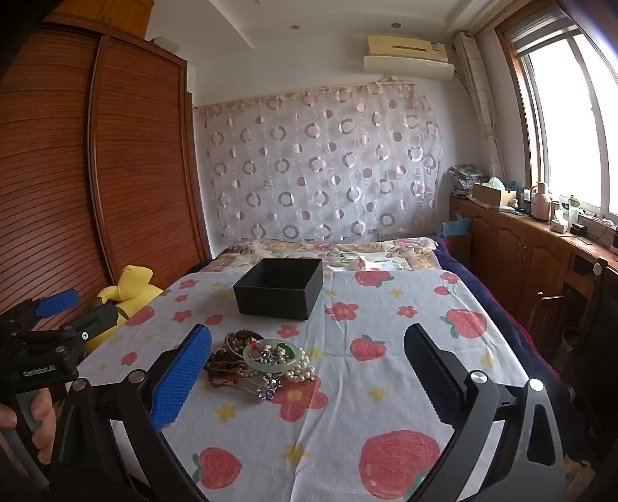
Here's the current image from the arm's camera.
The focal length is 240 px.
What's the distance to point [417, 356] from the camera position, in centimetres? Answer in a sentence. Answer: Point [417, 356] lies at roughly 8.5 centimetres from the camera.
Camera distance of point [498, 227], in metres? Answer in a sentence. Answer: In camera coordinates, point [498, 227] has a depth of 1.242 metres.
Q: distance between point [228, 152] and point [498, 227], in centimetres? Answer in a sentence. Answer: Measured in 3D, the distance from point [228, 152] to point [498, 227] is 240.5 centimetres.
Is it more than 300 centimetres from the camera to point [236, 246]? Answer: no
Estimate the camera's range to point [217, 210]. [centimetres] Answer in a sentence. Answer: Looking through the camera, point [217, 210] is about 231.0 centimetres away.
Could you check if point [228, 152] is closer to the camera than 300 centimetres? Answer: yes
